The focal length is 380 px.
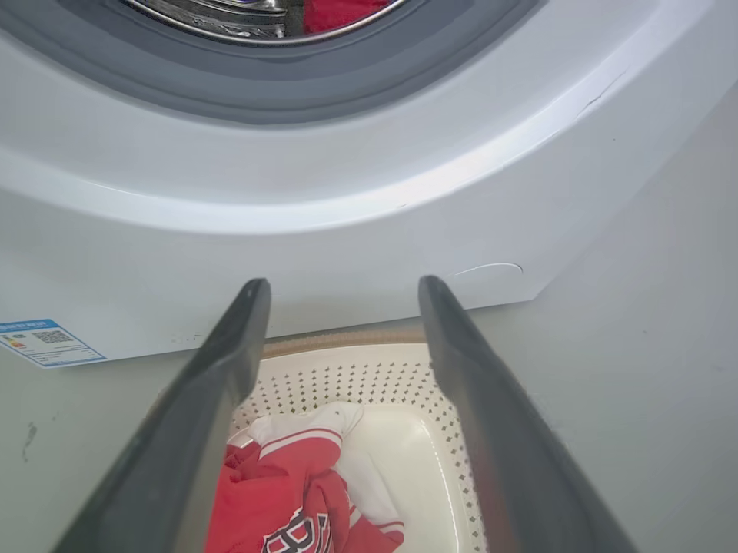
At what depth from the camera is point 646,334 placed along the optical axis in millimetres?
532

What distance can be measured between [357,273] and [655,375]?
42.9 cm

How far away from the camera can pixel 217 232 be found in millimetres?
274

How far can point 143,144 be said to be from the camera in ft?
0.733

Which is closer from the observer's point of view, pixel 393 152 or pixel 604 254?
pixel 393 152

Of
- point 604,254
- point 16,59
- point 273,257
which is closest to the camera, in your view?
point 16,59

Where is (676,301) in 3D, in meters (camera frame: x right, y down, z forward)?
(0.451, 0.037, 0.565)

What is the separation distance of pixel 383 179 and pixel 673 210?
2.120 feet

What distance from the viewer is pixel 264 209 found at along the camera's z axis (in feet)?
0.928

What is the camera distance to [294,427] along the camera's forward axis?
0.407m

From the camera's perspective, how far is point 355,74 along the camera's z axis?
0.709ft

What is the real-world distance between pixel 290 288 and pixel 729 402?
1.877 ft

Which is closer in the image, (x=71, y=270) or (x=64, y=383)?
(x=71, y=270)

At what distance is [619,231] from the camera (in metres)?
0.632

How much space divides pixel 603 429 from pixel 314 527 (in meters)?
0.364

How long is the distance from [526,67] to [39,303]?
41.4 centimetres

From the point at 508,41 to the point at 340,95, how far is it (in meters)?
0.102

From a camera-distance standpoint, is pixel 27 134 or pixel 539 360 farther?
pixel 539 360

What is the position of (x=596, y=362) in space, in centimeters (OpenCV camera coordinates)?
(29.6, 11.3, 50.6)

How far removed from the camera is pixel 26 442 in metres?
0.397

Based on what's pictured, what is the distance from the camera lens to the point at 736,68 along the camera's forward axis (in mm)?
236

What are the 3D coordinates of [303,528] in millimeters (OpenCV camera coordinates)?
(-49, 187, 280)

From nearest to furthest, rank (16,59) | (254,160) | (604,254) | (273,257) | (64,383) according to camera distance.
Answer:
(16,59)
(254,160)
(273,257)
(64,383)
(604,254)
